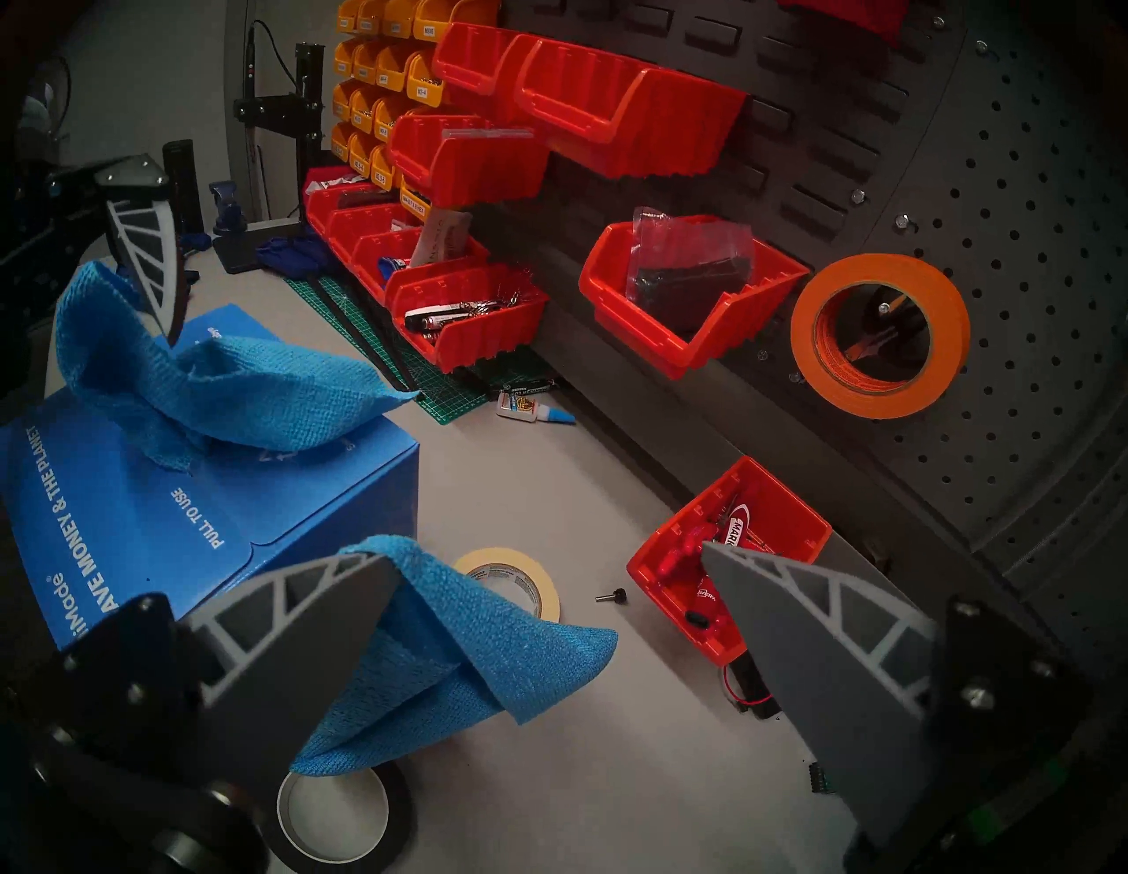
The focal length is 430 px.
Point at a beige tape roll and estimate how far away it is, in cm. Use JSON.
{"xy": [507, 572], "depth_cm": 42.1}
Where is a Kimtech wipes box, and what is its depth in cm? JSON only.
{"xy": [205, 532], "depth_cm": 15.8}
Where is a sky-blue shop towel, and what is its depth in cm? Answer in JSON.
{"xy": [236, 390], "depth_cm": 16.8}
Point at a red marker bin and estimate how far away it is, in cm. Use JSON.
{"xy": [789, 529], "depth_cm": 38.5}
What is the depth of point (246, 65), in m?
0.51
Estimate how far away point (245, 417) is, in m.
0.17
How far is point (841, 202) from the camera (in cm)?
29.3
